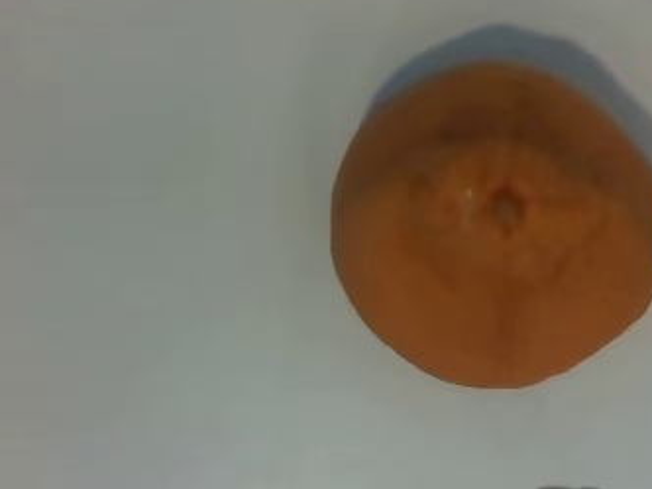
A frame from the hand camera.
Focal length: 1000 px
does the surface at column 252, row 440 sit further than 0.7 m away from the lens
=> no
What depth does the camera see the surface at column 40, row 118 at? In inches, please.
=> About 13.2 in.
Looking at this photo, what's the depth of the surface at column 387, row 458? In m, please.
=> 0.333 m from the camera.
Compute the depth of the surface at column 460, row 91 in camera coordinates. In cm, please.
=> Depth: 28.8 cm.
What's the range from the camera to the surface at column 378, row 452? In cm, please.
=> I'd say 33.3 cm.
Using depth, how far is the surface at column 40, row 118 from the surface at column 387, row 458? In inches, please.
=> About 6.3 in, straight-line.
